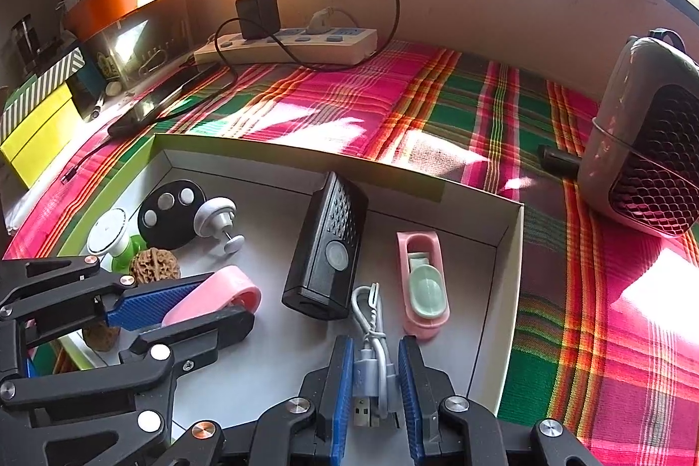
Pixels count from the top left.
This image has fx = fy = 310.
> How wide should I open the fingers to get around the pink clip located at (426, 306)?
17 millimeters
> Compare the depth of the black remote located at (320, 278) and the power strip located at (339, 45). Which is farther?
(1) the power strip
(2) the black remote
1
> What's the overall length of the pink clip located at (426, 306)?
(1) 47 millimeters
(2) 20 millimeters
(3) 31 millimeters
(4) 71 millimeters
1
